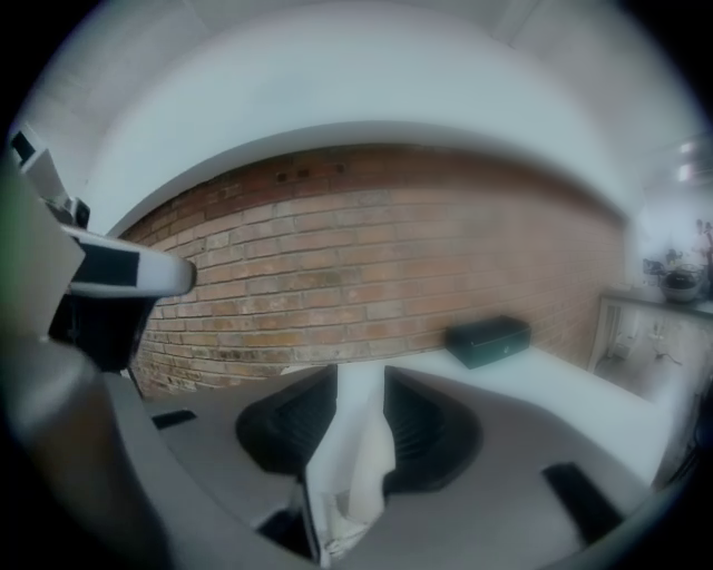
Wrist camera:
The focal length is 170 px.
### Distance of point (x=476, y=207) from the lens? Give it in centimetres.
49.6

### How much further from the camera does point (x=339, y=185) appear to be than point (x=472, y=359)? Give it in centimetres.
10.7

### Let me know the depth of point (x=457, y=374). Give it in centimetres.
37.5

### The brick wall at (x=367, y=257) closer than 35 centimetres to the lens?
no

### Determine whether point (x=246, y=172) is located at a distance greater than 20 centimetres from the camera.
yes

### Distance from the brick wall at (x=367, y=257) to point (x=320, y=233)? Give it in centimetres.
16.1

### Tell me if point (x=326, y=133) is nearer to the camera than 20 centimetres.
no

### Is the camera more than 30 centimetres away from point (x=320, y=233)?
yes

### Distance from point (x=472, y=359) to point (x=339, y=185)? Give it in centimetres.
63.9

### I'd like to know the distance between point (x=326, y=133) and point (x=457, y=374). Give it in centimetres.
74.3

